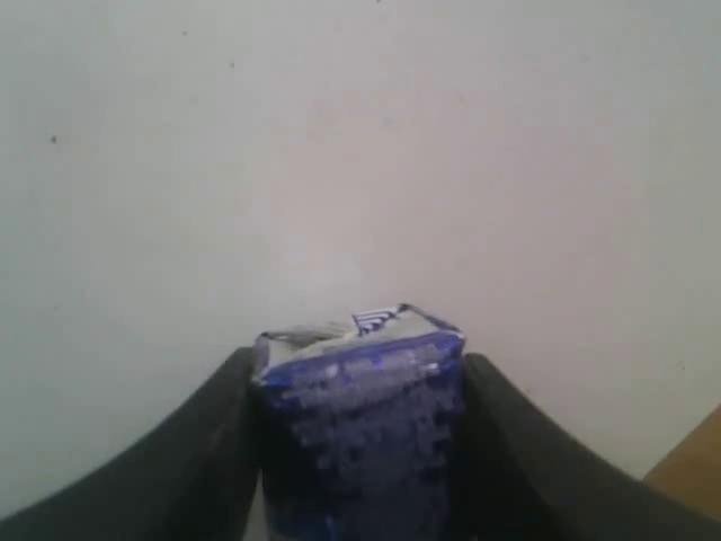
Q1. Length of the straight line joining the spot at 231,428 and the spot at 674,46 in inches?
A1. 6.9 inches

Q2. At what distance from the camera does the spot at 332,141 appear in inches?
A2. 6.1 inches

Q3. Measure the spot at 240,473 to the spot at 332,141, straight line. [inches]
A3. 4.0 inches

Q4. Depth to the spot at 674,46, please. [inches]
A4. 6.9 inches

